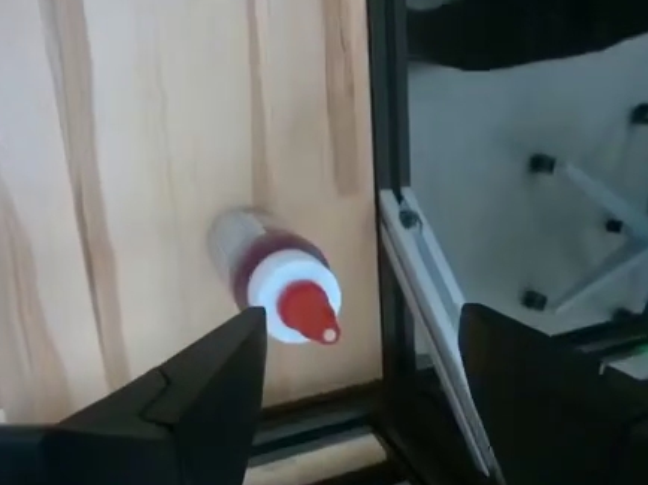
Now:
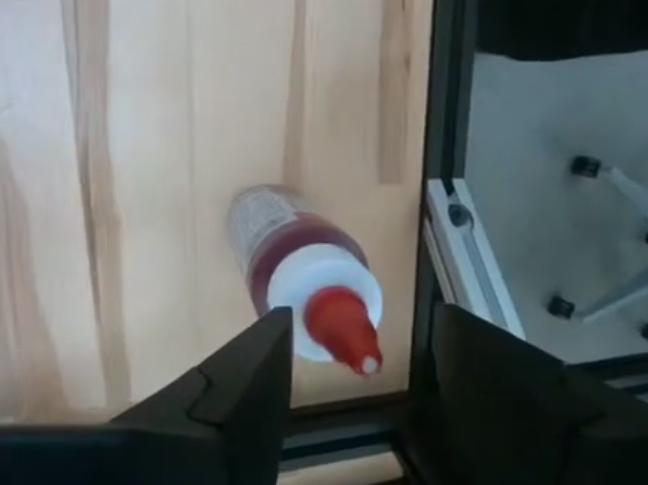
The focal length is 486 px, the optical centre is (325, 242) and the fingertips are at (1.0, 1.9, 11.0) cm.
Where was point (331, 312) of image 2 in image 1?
[298, 298]
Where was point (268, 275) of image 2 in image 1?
[245, 281]
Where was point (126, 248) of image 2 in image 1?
[121, 274]
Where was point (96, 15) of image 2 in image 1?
[80, 77]
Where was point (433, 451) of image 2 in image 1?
[414, 431]
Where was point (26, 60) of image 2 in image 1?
[22, 116]
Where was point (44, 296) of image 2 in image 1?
[51, 322]
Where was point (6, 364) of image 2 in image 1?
[21, 385]
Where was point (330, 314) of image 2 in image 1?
[297, 299]
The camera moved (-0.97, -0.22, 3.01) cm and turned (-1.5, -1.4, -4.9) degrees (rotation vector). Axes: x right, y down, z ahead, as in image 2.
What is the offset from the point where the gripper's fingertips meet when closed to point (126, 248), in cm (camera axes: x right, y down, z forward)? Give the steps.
In image 1: (121, 274)
Lens distortion: small
Corrected for the turn = (121, 274) rotated by (1.5, 1.4, 4.9) degrees = (134, 244)
Shift in x = 134 − 126 = 8 px, too small to triangulate
Depth by eye ≈ 20.1 cm
Right of the camera = (x − centre x) × depth / focal length = (126 − 325) × 20.1 / 486 = -8.2 cm
Down from the camera = (y − centre y) × depth / focal length = (248 − 242) × 20.1 / 486 = 0.2 cm
From the fingertips = (right, down, depth) − fingertips = (-8.2, 0.2, 20.1) − (1.0, 1.9, 11.0) = (-9.2, -1.7, 9.1) cm
Between the fingers? no
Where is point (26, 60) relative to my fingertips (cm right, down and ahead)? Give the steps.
In image 1: (22, 116)
Lens distortion: small
Corrected for the turn = (22, 116) rotated by (1.5, 1.4, 4.9) degrees = (48, 79)
Shift in x = 48 − 26 = 22 px
Pixels from centre = 48 − 325 = -277 px
Depth = (focal length × move right − pixels from centre × move ahead) / shift = (486 × (-0.97) − (-277) × 3.01) / 22 = (-471.42 − (-833.77)) / 22 = 362.35 / 22 = 16.5 cm
Right of the camera ≈ -10.3 cm
Down from the camera ≈ -6.3 cm
From the fingertips = (right, down, depth) − fingertips = (-10.3, -6.3, 16.5) − (1.0, 1.9, 11.0) = (-11.3, -8.2, 5.5) cm
Between the fingers? no
